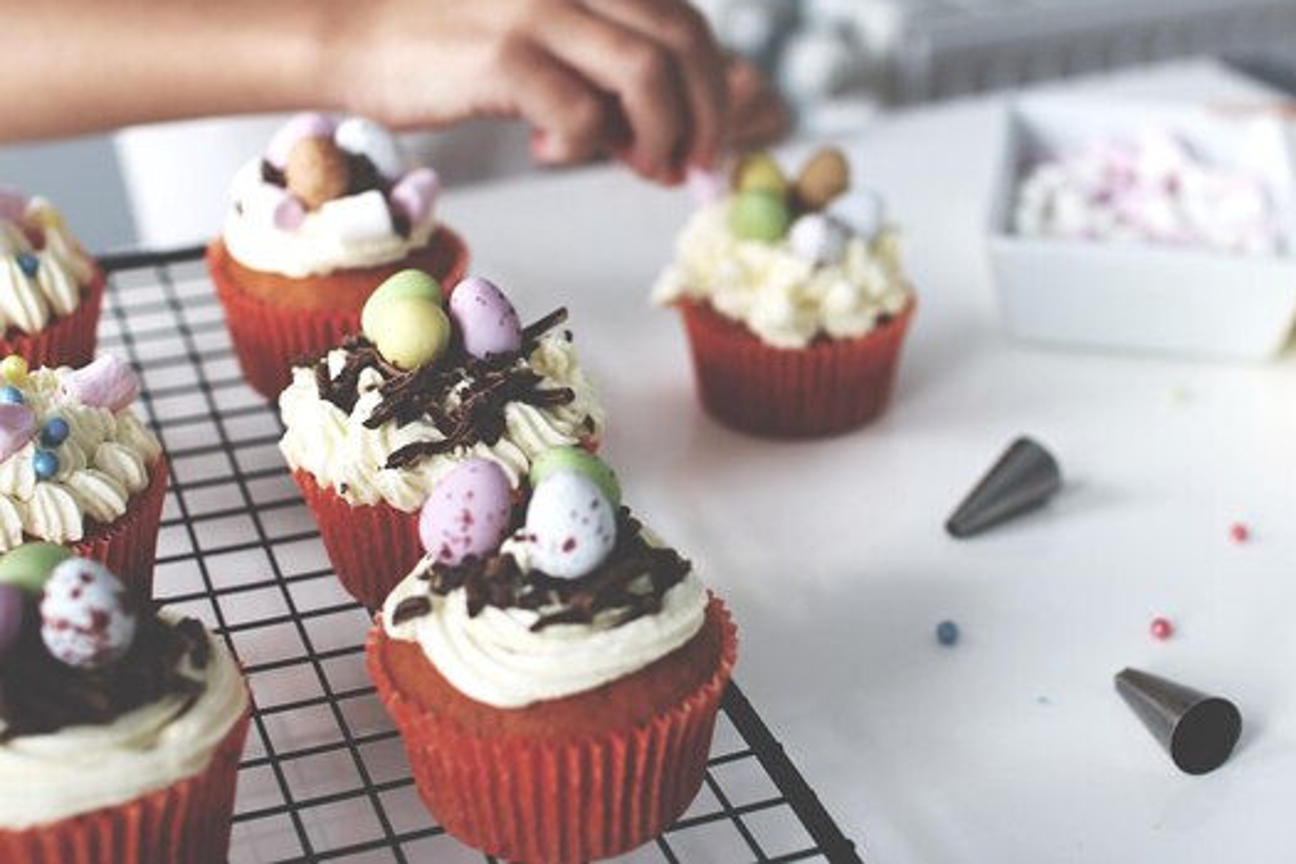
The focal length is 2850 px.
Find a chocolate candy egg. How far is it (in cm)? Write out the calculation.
Position in the image: (85, 615)
Opposite edges: (70, 561), (102, 665)
Span in pixels = sqrt((102 - 70)^2 + (665 - 561)^2) = 109 px
Physical span: about 2.2 cm
Distance = focal length * physical span / span in pixels = 2850 * 2.2 / 109 = 57.5 cm
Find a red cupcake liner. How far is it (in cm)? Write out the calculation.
Position in the image: (292, 324)
Opposite edges: (230, 339), (465, 275)
Span in pixels = sqrt((465 - 230)^2 + (339 - 275)^2) = 244 px
Physical span: about 6.6 cm
Distance = focal length * physical span / span in pixels = 2850 * 6.6 / 244 = 77.1 cm
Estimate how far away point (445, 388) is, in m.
0.69
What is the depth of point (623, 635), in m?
0.62
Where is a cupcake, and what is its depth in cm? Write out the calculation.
Position in the image: (425, 415)
Opposite edges: (312, 507), (561, 309)
Span in pixels = sqrt((561 - 312)^2 + (507 - 309)^2) = 318 px
Physical span: about 7.7 cm
Distance = focal length * physical span / span in pixels = 2850 * 7.7 / 318 = 69.0 cm
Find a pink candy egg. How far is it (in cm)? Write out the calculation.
Position in the image: (467, 512)
Opposite edges: (435, 559), (497, 465)
Span in pixels = sqrt((497 - 435)^2 + (559 - 465)^2) = 113 px
Physical span: about 2.5 cm
Distance = focal length * physical span / span in pixels = 2850 * 2.5 / 113 = 63.1 cm
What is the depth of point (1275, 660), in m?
0.70
